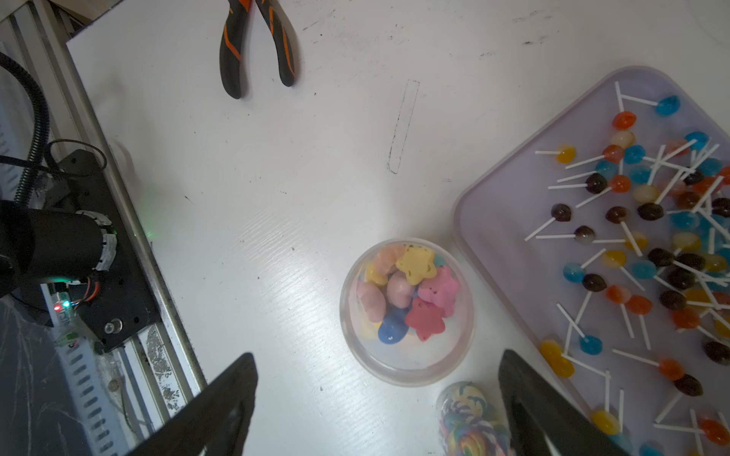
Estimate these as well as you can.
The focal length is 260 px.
<question>If sunlight bounced off a mirror at the swirled sweets near <466, 418> and landed on the pliers near <233, 58>, which way in the frame would the reflected light travel, right or left? Format: JSON</question>
<answer>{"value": "left"}</answer>
<question>Scanning the photo from top to bottom, which of the pliers near <233, 58> or the swirled sweets near <466, 418> would you reach last? Format: JSON</question>
<answer>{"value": "the swirled sweets"}</answer>
<question>In a top-bottom mirrored copy of this photo, which side shows the pliers near <233, 58>, right or left? Format: JSON</question>
<answer>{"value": "left"}</answer>
